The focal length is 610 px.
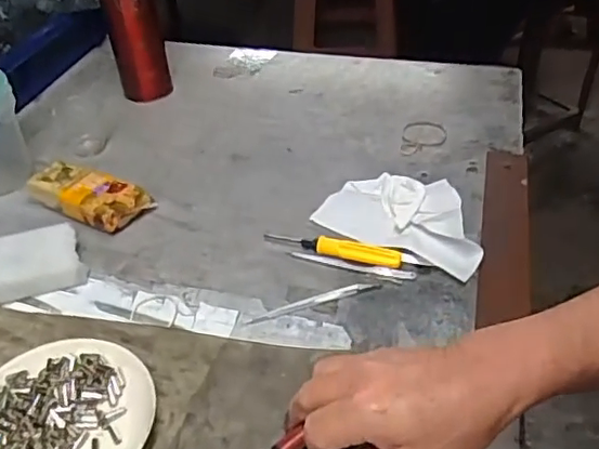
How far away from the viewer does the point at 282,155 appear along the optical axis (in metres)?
0.631

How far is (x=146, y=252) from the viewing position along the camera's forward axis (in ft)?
1.728

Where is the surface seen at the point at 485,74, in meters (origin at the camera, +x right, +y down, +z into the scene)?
(0.218, -0.176, 0.709)

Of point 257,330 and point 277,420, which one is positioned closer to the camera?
point 277,420

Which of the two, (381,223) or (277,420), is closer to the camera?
(277,420)

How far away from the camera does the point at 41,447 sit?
1.245 feet

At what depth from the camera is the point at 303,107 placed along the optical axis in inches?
27.14

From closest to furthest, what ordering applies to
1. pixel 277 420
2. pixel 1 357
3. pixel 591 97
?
pixel 277 420, pixel 1 357, pixel 591 97

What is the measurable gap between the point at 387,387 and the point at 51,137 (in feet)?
1.540

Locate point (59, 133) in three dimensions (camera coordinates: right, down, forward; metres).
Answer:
(-0.252, -0.096, 0.640)

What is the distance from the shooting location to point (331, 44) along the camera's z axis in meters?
2.134

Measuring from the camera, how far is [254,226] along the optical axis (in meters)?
0.548

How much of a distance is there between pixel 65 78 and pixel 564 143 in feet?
4.087

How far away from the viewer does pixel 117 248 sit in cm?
53.3

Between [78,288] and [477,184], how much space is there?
1.177 ft

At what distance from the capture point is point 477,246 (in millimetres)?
495

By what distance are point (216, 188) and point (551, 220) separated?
1.093 metres

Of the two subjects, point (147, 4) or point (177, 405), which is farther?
point (147, 4)

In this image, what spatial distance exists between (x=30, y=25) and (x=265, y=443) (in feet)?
1.899

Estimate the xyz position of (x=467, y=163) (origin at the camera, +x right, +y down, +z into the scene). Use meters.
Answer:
(0.161, -0.059, 0.587)

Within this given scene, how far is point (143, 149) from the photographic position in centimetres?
64.9

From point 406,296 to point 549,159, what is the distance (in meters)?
1.177

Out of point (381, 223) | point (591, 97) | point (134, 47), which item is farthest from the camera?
point (591, 97)
